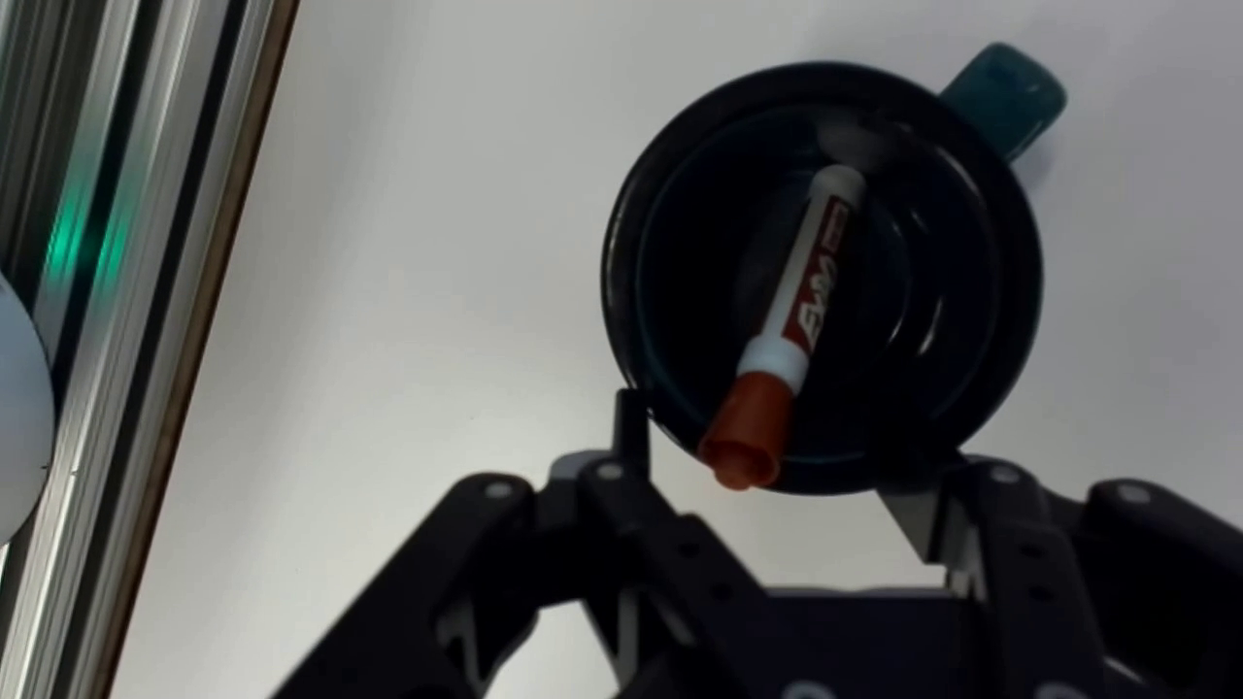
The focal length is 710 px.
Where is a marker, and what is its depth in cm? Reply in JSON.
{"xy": [744, 438], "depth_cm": 16.0}
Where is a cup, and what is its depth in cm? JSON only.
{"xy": [934, 304], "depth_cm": 20.2}
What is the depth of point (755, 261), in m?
0.241
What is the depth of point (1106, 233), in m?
0.242
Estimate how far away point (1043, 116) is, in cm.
17.3
